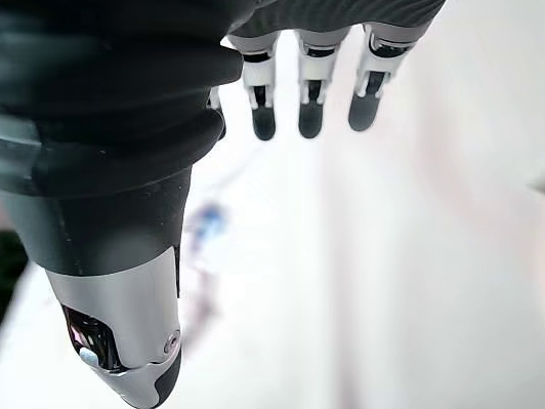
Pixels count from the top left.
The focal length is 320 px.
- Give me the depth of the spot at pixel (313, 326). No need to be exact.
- The depth is 11 inches.
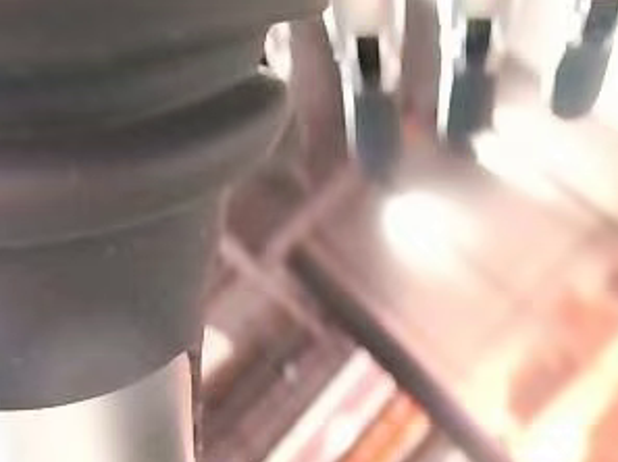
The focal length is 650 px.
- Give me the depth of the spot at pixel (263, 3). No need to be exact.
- The depth is 2 inches.
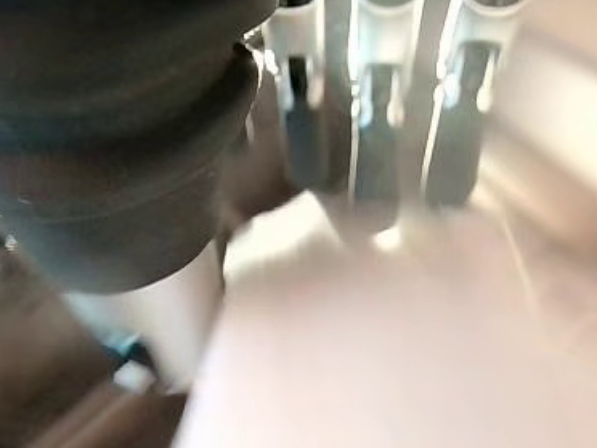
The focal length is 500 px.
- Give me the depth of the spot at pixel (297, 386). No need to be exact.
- The depth is 4 inches.
